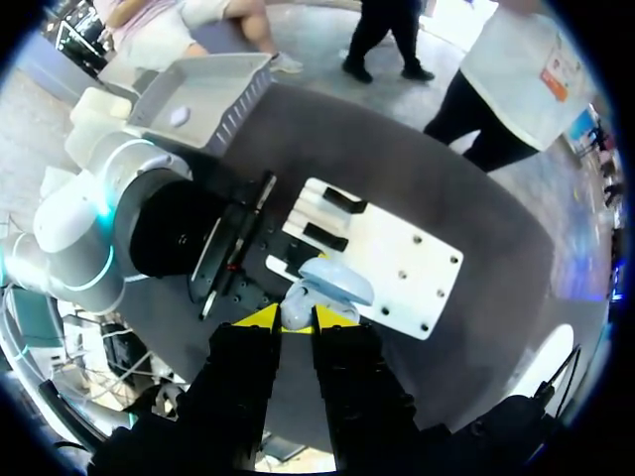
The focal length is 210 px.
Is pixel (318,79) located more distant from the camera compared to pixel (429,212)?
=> Yep
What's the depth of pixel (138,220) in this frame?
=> Approx. 8.3 centimetres
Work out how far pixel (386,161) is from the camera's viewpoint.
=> Approx. 31.9 centimetres
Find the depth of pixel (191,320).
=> Approx. 32.6 centimetres
